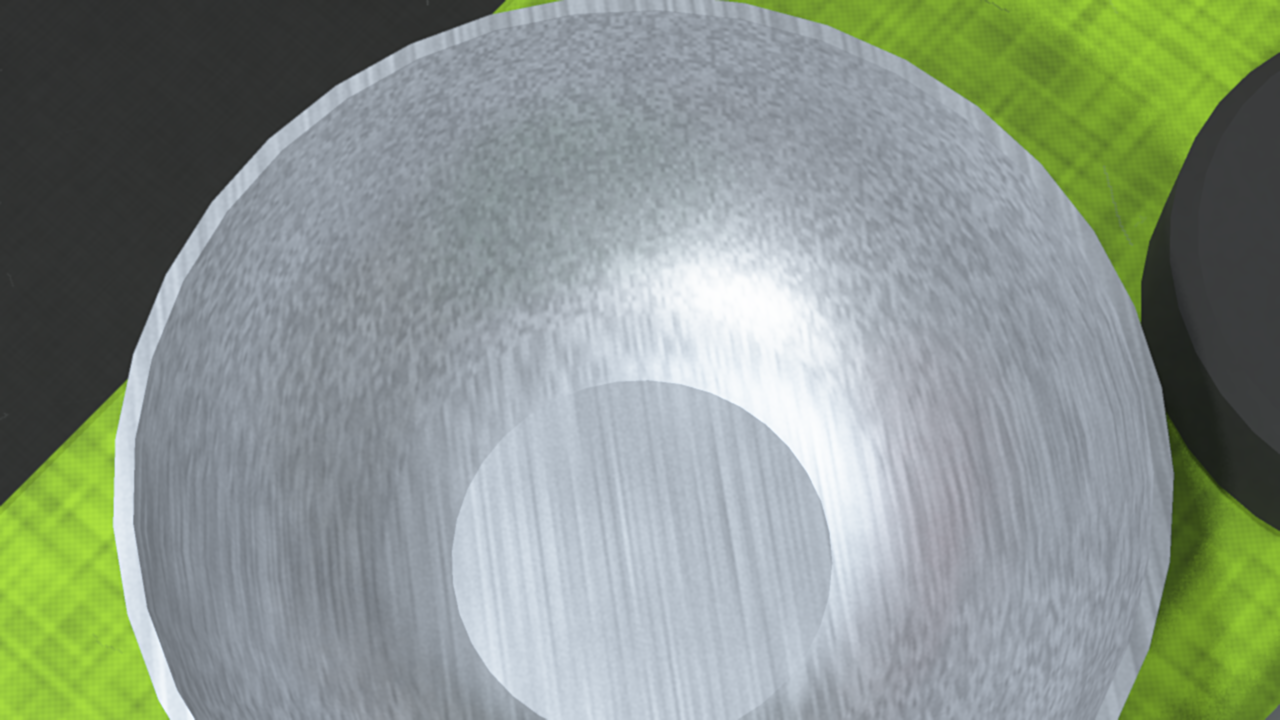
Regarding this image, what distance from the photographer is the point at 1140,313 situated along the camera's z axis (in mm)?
464

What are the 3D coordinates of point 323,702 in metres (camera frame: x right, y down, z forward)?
(-0.052, 0.056, 0.417)

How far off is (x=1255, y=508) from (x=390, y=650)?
153mm

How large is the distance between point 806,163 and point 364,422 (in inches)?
3.52

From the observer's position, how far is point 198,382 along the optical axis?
41.4 cm

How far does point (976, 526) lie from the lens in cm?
43.2

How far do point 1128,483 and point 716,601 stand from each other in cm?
7.8

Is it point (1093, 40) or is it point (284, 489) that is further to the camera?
point (1093, 40)

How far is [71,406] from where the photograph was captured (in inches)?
49.67

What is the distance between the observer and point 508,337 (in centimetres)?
45.4

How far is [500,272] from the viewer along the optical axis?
1.480ft

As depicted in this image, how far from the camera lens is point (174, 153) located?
1.314 meters

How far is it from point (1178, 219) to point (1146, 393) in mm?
50

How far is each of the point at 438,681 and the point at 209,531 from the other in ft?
0.160

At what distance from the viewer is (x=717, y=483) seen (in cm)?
44.7

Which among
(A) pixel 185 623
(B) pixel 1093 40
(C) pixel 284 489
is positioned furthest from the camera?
(B) pixel 1093 40

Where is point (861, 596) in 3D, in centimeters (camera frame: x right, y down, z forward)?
(3.8, 4.1, 43.9)

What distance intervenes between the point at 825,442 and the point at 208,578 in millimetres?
112

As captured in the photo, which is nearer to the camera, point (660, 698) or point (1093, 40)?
point (660, 698)

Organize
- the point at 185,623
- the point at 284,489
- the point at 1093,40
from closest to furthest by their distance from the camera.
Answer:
the point at 185,623 → the point at 284,489 → the point at 1093,40

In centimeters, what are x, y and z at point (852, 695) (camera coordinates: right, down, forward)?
(3.6, 5.7, 43.1)

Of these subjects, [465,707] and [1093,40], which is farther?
[1093,40]

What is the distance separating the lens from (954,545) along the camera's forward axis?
434 millimetres
